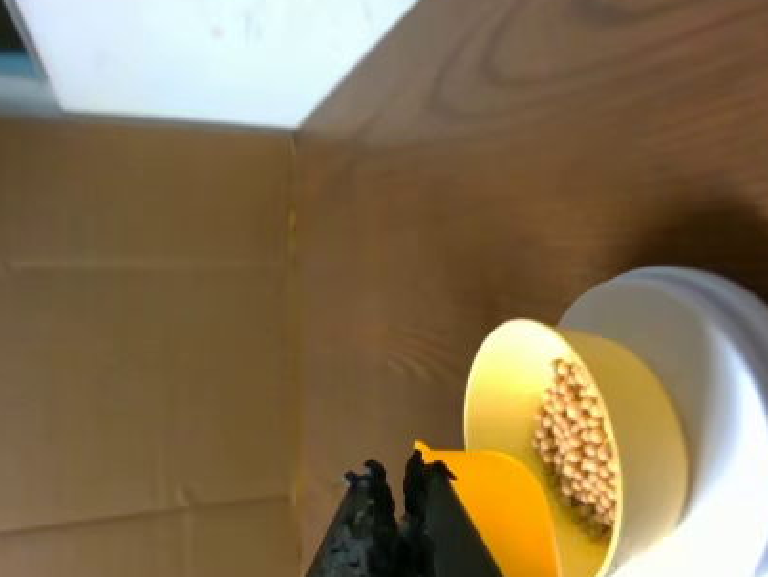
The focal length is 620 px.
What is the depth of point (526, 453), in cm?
32.6
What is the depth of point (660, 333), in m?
0.258
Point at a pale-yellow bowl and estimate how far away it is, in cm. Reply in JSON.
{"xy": [526, 344], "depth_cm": 29.8}
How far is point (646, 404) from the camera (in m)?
0.240
